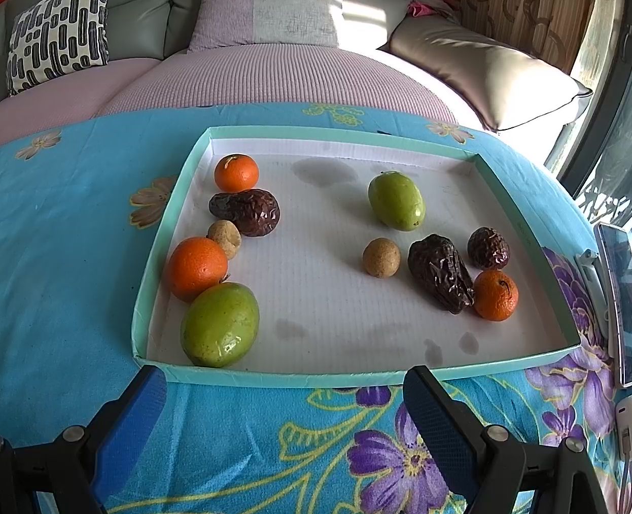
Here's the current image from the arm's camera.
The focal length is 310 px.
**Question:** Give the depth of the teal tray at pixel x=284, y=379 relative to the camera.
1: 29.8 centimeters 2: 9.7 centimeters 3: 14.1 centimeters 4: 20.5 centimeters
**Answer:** 3: 14.1 centimeters

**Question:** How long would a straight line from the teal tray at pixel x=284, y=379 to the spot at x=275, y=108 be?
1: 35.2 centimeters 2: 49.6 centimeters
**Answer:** 1: 35.2 centimeters

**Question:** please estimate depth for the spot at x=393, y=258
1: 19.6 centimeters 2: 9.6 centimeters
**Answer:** 1: 19.6 centimeters

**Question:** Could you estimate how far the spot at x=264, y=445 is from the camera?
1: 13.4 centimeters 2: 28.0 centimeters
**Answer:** 1: 13.4 centimeters

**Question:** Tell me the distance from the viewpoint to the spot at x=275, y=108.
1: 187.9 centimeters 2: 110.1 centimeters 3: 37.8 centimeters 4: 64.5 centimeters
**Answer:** 3: 37.8 centimeters

